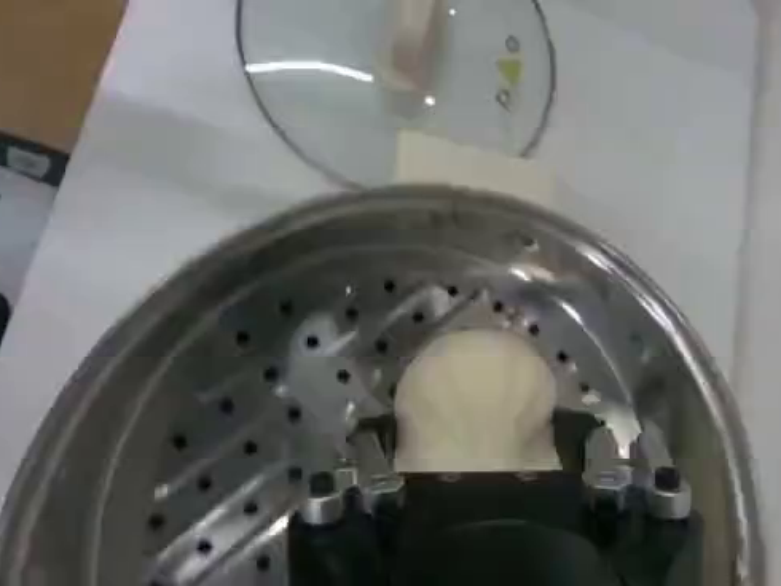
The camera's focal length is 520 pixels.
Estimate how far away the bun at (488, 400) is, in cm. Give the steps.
Real span ~ 6.1 cm
Endpoints: (394, 400), (555, 400)
Span in pixels = 555 - 394 = 161 px
Depth = focal length * real span / span in pixels = 520 * 6.1 / 161 = 19.7 cm
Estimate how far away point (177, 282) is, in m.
0.187
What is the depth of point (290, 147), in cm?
42.8
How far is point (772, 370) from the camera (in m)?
0.470
